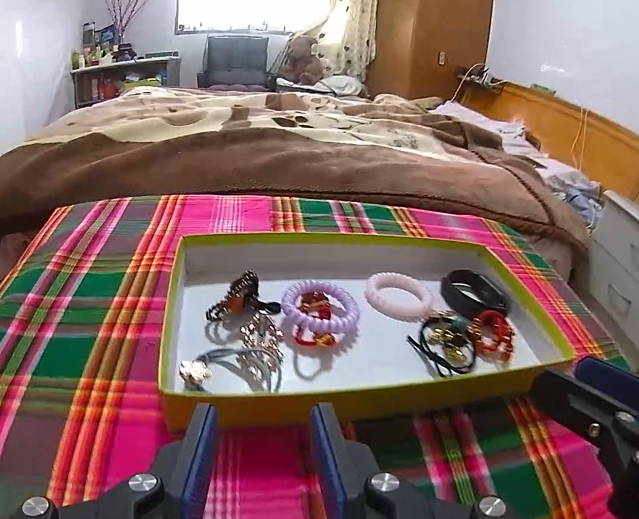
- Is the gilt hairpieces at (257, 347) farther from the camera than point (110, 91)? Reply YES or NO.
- NO
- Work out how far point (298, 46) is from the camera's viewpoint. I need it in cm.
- Around 242.6 centimeters
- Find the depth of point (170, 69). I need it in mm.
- Around 2246 millimeters
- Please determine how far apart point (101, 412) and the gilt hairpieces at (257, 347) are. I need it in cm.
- Around 10.2 centimeters
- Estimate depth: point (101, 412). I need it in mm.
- Around 156 millimeters
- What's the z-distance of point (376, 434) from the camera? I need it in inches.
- Around 7.0 inches
